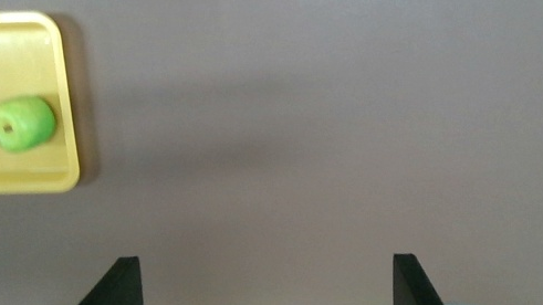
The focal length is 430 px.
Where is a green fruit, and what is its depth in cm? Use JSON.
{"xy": [21, 123], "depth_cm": 56.7}
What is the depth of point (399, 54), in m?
0.61
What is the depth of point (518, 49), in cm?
60.4
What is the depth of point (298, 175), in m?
0.65
